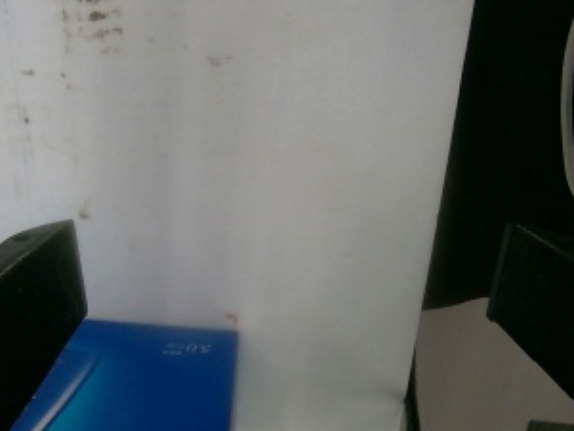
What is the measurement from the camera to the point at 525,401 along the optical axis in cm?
111.9

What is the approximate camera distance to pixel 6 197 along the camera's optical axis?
0.283 metres

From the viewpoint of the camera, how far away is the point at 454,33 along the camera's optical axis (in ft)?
0.903

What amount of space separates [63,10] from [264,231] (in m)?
0.198

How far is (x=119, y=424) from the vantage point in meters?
0.213

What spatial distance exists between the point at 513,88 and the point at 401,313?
21.1 cm

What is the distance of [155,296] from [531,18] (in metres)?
0.369

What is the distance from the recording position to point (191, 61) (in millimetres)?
268

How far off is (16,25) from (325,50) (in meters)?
0.202

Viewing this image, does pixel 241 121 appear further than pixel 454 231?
No

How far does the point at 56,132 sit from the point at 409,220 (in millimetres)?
257

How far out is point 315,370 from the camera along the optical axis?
13.32 inches

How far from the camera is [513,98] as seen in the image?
36.8 centimetres

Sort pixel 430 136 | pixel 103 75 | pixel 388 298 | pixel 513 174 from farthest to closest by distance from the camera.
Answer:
1. pixel 513 174
2. pixel 388 298
3. pixel 430 136
4. pixel 103 75

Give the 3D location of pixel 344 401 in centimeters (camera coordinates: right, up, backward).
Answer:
(4.7, -15.5, -34.8)

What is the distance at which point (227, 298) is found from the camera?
12.40 inches

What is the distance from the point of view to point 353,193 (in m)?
0.300

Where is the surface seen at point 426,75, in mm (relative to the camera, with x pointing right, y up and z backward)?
(90, 91, -281)

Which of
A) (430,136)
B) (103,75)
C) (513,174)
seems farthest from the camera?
(513,174)

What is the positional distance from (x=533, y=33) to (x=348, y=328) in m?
0.279

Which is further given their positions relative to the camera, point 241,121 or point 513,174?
point 513,174

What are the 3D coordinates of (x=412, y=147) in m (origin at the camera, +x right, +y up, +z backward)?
(0.085, 0.046, -0.294)

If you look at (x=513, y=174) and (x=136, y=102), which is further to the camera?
(x=513, y=174)
